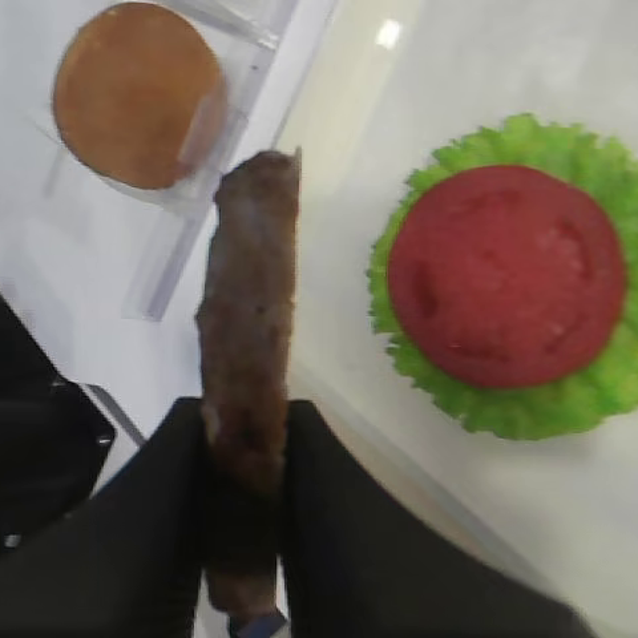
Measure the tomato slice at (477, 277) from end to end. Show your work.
Physical size ≈ 8.3 cm
Edge pixels: (388, 277), (626, 277)
Size in pixels = 626 − 388 = 238 px
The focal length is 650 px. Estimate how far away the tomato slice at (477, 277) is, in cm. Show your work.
Distance = focal length × physical size ÷ size in pixels = 650 × 8.3 ÷ 238 = 22.7 cm
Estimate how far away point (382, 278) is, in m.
0.28
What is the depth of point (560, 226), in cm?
22.5
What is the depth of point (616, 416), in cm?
23.3
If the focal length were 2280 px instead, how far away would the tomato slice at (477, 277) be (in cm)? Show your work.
Distance = focal length × physical size ÷ size in pixels = 2280 × 8.3 ÷ 238 = 79.5 cm
